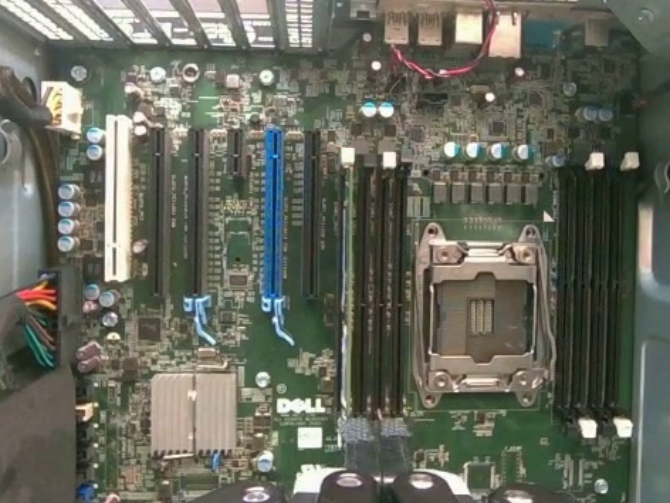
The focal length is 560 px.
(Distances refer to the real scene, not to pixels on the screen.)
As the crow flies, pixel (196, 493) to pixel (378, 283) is 15 cm.
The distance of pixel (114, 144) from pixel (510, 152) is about 22 cm.
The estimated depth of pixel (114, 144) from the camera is 29 cm.
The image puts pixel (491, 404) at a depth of 32 cm.
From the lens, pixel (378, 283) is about 31 cm away.
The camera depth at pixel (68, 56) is 30 cm.
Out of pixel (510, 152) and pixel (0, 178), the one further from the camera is pixel (510, 152).
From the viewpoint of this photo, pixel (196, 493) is 32 cm away.
